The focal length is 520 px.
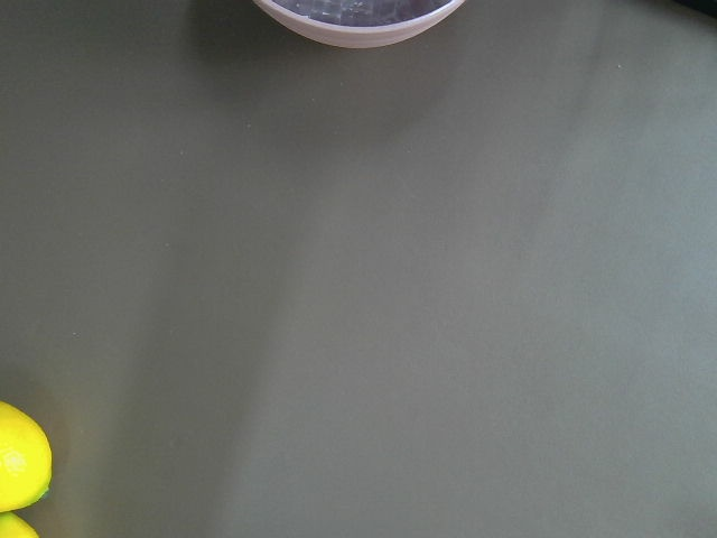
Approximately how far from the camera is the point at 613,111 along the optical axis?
0.403 m

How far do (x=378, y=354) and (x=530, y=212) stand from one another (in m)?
0.161

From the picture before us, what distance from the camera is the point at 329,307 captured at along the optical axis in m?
0.397

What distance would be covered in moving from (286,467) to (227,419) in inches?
2.28

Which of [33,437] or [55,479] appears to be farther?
[55,479]

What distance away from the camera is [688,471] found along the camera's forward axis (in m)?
0.408

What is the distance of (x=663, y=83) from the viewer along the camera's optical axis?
1.325 feet

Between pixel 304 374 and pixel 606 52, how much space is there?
1.124 ft

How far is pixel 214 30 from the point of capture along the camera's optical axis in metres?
0.392

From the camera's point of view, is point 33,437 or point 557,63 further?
point 557,63

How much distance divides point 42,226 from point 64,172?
0.146 ft

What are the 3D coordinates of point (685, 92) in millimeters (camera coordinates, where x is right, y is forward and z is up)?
(255, 404, 137)

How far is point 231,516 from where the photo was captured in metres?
0.396

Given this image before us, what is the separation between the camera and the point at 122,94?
39.0 cm

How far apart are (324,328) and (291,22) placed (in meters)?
0.213

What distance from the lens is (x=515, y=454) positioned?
0.403m

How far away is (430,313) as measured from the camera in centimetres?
39.9

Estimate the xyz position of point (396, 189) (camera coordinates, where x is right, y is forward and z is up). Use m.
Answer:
(0.028, 0.398, 0.059)

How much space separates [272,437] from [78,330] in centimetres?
16.7

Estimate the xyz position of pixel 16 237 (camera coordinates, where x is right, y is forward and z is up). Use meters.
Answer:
(-0.258, 0.388, 0.023)
